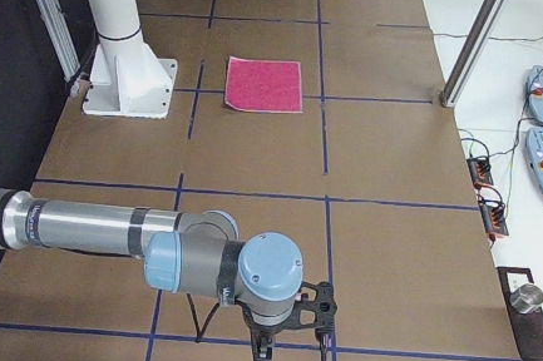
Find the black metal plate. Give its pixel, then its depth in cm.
(532, 334), 106.3 cm
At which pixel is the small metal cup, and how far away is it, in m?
(524, 298), 1.081 m
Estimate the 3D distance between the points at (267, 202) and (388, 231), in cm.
31.7
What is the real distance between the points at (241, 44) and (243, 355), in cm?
108.8
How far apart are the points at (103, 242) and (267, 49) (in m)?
1.12
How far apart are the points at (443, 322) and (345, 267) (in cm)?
24.5
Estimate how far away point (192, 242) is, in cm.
57.1
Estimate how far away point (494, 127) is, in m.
1.53
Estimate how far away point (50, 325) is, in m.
1.03
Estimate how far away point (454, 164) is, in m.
1.30
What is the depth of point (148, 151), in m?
1.33
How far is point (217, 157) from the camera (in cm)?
131.9
